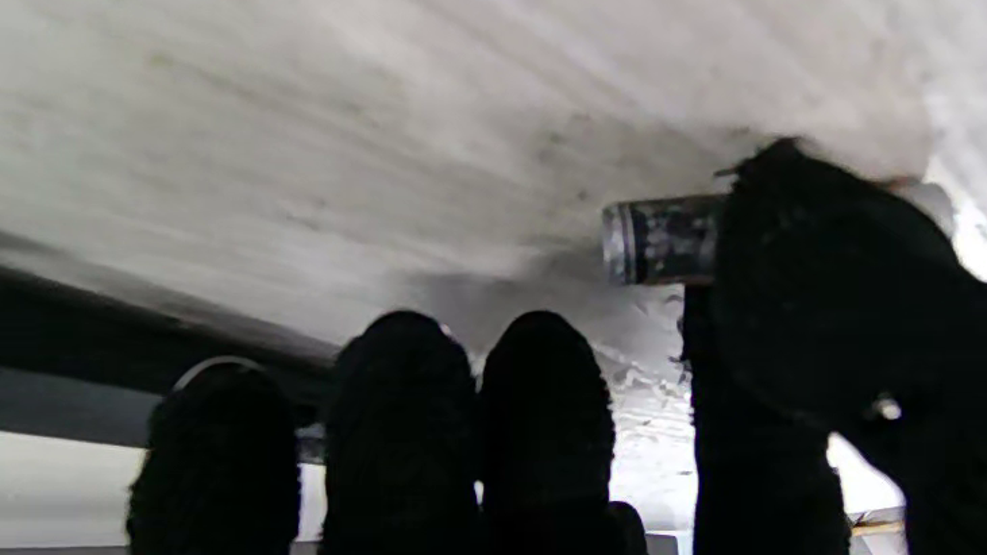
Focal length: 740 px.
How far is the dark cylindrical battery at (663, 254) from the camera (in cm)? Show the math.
Actual span: about 1.0 cm
Edge pixels: (662, 199), (665, 285)
Span in pixels = sqrt((665 - 662)^2 + (285 - 199)^2) = 86 px
Depth = focal length * actual span / span in pixels = 740 * 1.0 / 86 = 8.6 cm
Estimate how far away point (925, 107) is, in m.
0.08
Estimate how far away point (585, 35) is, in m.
0.06
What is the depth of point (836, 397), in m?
0.06
